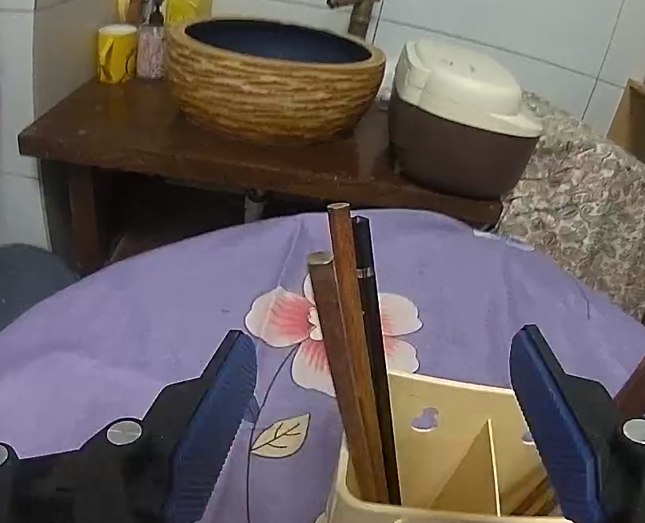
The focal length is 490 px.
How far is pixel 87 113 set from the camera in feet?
2.478

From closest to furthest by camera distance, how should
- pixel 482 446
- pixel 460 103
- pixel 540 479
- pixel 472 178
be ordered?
pixel 482 446 → pixel 540 479 → pixel 460 103 → pixel 472 178

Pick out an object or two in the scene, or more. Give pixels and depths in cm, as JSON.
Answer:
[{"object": "rice cooker", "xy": [463, 121], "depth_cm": 62.9}, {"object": "purple flowered tablecloth", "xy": [127, 337], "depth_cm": 39.0}, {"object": "woven basin", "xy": [275, 85], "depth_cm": 65.9}]

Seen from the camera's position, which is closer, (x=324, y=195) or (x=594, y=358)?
(x=594, y=358)

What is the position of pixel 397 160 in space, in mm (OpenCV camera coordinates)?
(116, -157, 743)

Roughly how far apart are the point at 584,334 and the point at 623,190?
0.395 m

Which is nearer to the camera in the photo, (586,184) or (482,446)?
(482,446)

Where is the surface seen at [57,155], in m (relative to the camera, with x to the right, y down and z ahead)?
(-0.419, -0.153, 0.678)

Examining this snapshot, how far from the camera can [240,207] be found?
107.2 cm

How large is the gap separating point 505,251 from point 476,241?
3.9 centimetres

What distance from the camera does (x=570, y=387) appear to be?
90 millimetres

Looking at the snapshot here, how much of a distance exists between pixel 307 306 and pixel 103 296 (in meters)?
0.193

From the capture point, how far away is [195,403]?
93 millimetres

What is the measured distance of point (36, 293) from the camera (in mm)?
743

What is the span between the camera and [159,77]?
92.8 cm

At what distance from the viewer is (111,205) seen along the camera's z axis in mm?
846

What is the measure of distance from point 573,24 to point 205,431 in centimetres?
124.5

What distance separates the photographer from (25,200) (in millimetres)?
796
